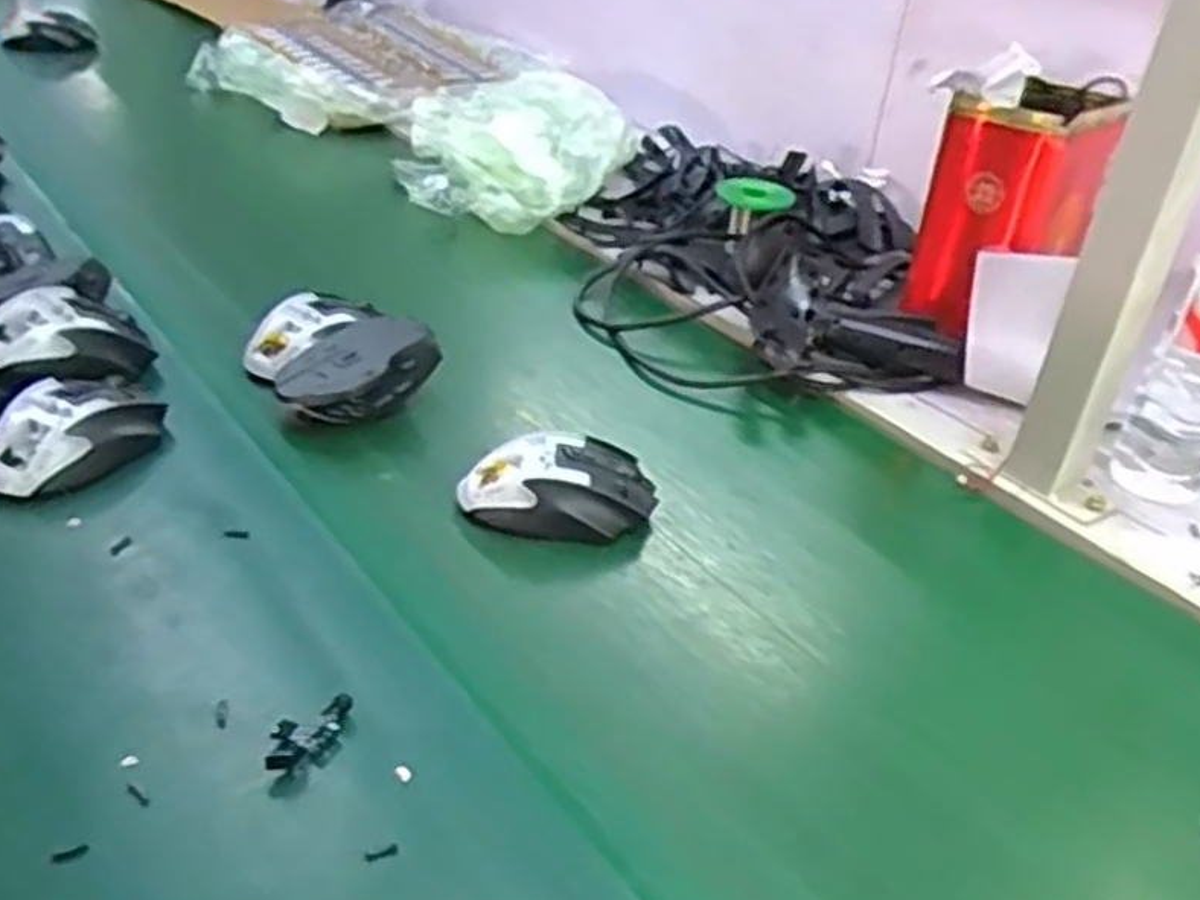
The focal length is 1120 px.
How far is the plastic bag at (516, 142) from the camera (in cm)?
113.7
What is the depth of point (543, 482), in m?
0.661
